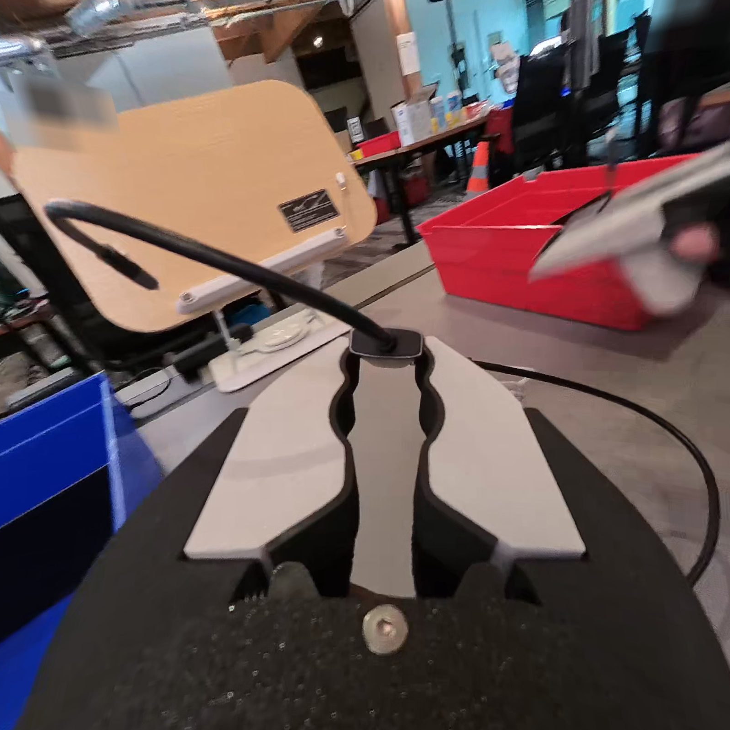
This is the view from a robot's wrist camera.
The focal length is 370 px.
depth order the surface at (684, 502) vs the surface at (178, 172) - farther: the surface at (178, 172)
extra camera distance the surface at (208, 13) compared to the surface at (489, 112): 225.2cm
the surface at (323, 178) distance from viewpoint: 49.1cm
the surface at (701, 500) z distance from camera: 18.9cm
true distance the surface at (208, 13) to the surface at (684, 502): 682.3cm
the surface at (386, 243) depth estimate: 373.7cm
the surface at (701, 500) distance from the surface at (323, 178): 49.8cm
